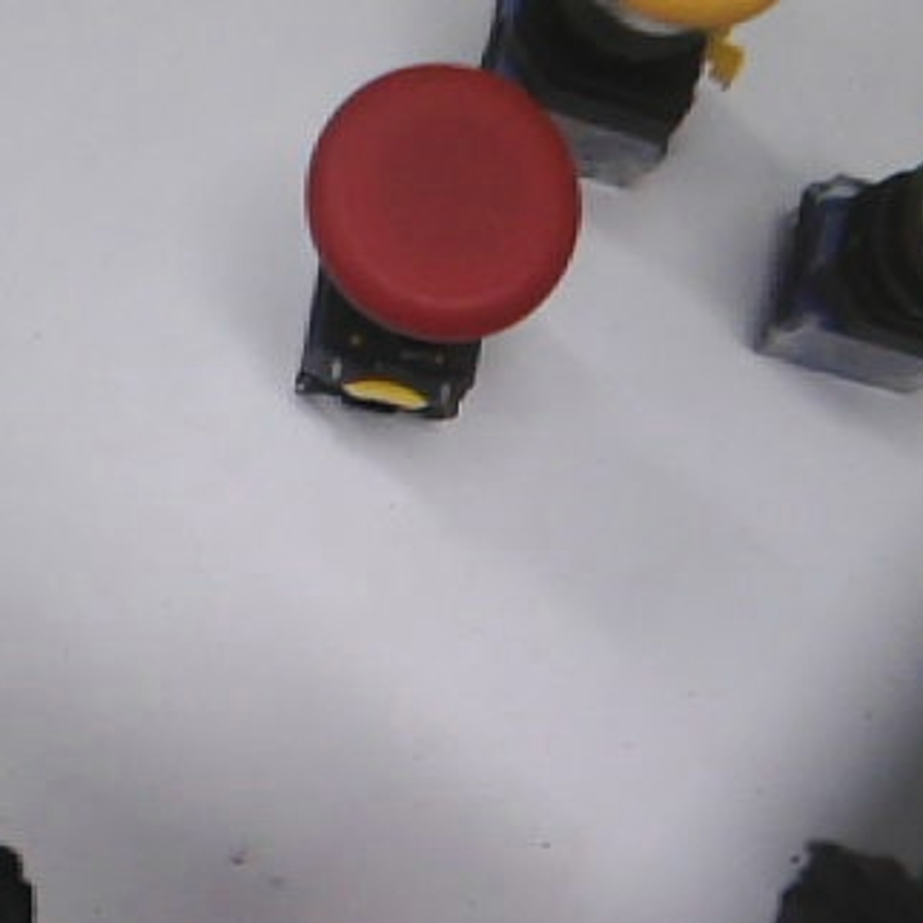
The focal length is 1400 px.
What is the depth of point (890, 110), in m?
0.286
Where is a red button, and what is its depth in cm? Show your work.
Location: (442, 187)
Endpoints: (444, 67), (444, 339)
Size in pixels = 339 − 67 = 272 px
Real size ≈ 3.8 cm
Depth = focal length × real size ÷ size in pixels = 1400 × 3.8 ÷ 272 = 19.6 cm
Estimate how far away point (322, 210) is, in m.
0.193
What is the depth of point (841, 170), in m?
0.284
